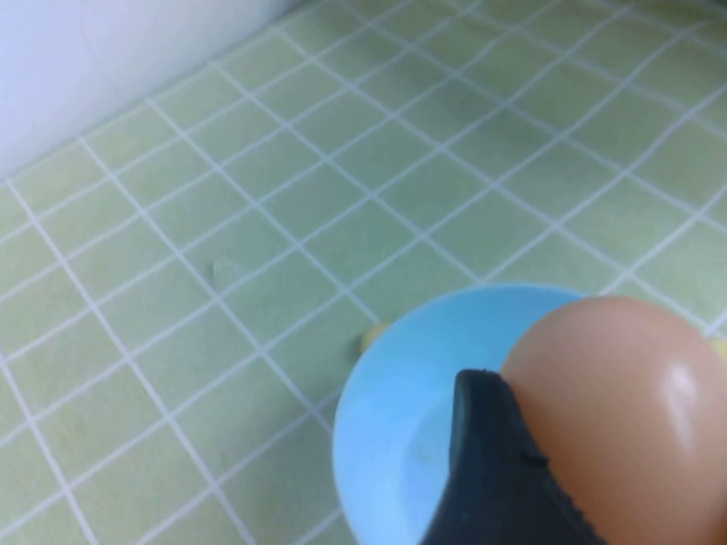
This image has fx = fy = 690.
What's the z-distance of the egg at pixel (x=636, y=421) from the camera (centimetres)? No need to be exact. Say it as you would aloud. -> twelve centimetres
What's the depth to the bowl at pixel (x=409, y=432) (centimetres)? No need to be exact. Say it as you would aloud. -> twenty-eight centimetres
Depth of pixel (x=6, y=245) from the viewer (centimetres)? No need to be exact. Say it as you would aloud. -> forty centimetres
